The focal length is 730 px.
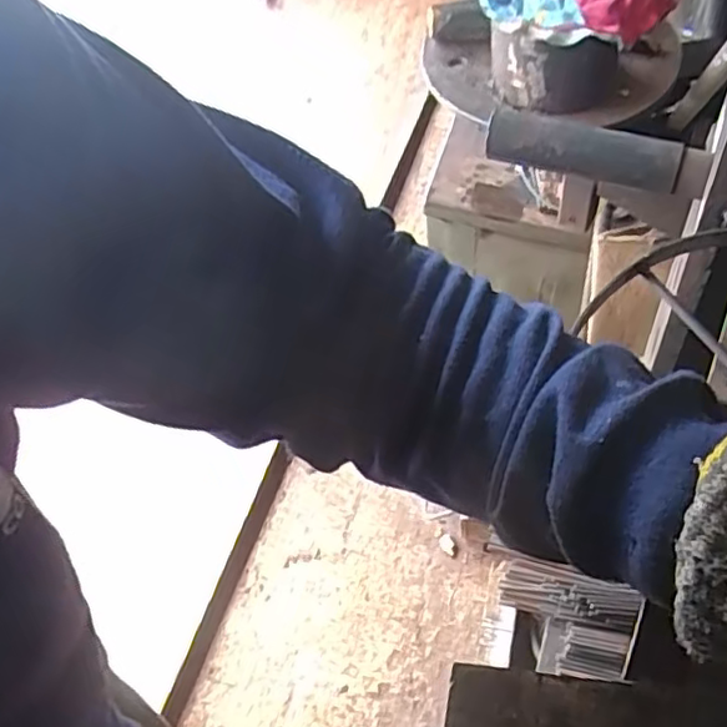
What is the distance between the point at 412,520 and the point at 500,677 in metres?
1.133

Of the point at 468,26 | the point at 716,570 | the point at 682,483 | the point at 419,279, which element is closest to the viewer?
the point at 716,570

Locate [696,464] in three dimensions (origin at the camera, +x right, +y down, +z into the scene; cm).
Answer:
(9.5, 2.8, 19.4)

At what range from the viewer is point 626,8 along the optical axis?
0.599 m

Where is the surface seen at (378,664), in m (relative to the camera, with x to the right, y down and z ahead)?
(0.026, 0.515, 1.199)

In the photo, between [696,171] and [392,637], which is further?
[392,637]

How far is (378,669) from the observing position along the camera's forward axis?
119.5 centimetres

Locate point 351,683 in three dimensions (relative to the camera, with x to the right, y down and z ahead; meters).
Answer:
(-0.021, 0.542, 1.188)

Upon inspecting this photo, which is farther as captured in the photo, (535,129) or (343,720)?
(343,720)

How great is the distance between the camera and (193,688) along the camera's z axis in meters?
1.231

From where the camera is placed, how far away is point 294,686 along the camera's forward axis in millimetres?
1204

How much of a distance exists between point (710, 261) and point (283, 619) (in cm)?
103.1

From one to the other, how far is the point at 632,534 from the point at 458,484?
84 millimetres

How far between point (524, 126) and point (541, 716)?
0.410 m

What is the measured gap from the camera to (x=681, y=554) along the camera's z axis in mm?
179

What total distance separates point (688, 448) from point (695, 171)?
1.203ft

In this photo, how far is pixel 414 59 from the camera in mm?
2200

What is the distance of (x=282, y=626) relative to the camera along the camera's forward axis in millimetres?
1273

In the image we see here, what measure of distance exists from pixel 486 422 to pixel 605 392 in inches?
1.67

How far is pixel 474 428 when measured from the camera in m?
0.253

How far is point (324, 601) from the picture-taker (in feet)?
4.246

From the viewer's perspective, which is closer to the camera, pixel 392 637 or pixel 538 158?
pixel 538 158

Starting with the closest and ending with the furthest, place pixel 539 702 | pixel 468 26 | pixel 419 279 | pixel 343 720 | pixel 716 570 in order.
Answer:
1. pixel 716 570
2. pixel 539 702
3. pixel 419 279
4. pixel 468 26
5. pixel 343 720
